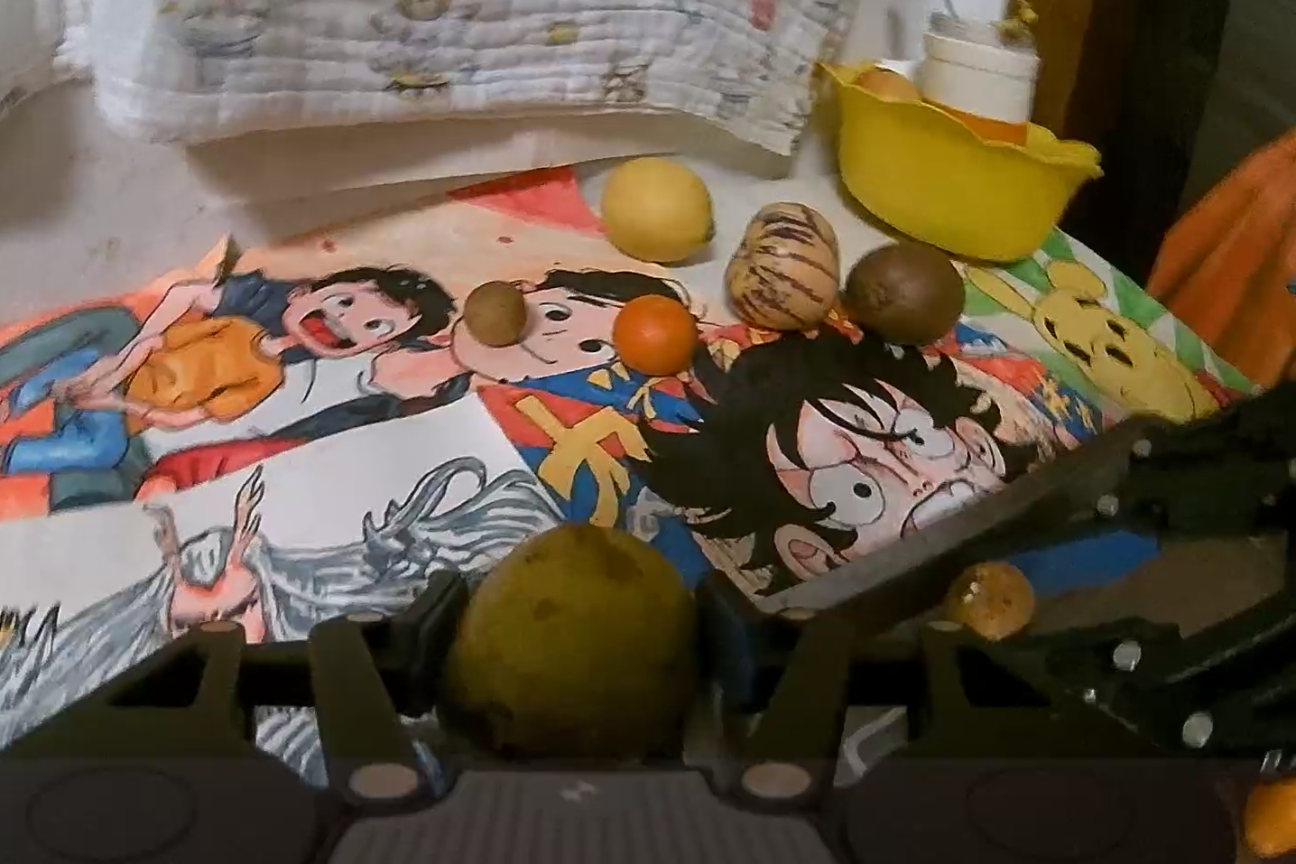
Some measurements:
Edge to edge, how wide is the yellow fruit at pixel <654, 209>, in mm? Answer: 59 millimetres
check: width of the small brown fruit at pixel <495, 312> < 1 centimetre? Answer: No
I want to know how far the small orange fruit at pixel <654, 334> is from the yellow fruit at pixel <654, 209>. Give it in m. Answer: 0.097 metres
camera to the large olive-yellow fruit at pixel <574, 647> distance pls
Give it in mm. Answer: 114 millimetres
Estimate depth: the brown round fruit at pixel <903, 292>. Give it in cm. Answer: 28.1 centimetres
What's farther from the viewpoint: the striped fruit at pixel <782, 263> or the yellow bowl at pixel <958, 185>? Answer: The yellow bowl
